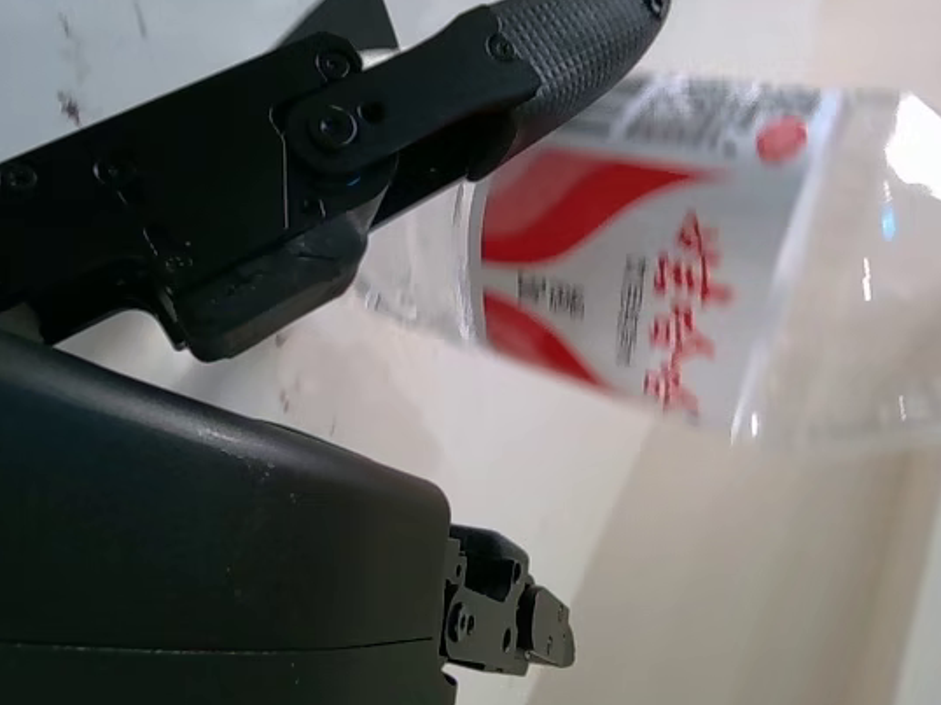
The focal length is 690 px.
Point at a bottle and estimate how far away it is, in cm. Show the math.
Position in the image: (620, 237)
Edge pixels: (648, 402), (674, 76)
Apparent span = sqrt((674 - 648)^2 + (402 - 76)^2) = 327 px
Actual span: about 6.6 cm
Distance from the camera = focal length * actual span / apparent span = 690 * 6.6 / 327 = 13.9 cm
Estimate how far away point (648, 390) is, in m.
0.132
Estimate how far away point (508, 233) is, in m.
0.137
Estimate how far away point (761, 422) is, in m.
0.123
